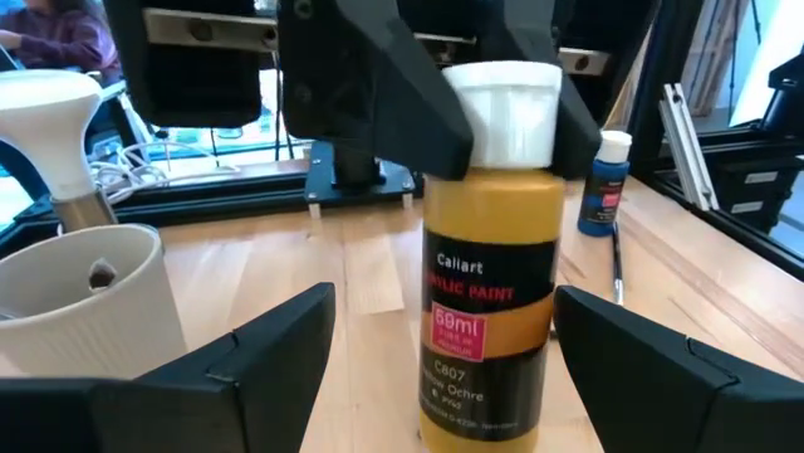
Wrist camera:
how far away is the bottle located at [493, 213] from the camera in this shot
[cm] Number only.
9.0
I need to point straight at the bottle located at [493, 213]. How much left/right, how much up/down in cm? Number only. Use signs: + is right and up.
(0.9, 2.8)
